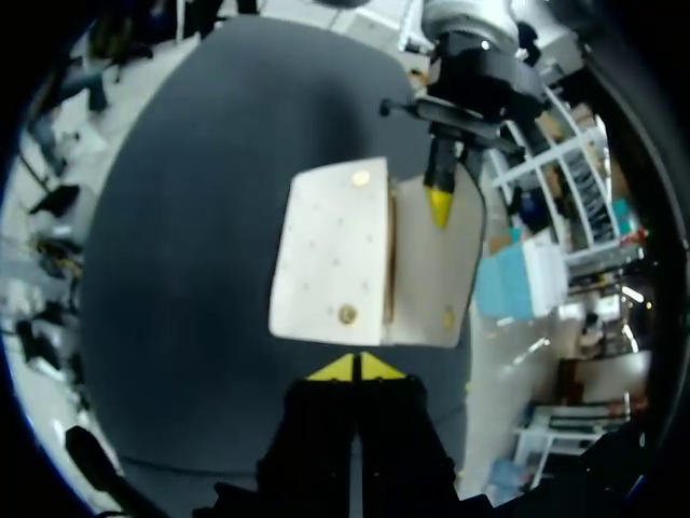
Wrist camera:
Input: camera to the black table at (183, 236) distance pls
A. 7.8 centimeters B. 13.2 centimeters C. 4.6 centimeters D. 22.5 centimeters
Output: D. 22.5 centimeters
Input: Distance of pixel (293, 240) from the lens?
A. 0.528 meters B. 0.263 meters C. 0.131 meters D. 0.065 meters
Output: B. 0.263 meters
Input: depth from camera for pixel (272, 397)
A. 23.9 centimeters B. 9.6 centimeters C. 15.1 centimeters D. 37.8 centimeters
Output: A. 23.9 centimeters
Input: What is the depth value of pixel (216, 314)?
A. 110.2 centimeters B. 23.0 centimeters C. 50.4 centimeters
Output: B. 23.0 centimeters
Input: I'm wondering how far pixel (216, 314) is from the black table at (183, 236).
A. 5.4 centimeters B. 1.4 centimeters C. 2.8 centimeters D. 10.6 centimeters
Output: D. 10.6 centimeters
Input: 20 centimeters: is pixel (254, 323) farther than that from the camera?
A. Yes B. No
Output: A. Yes
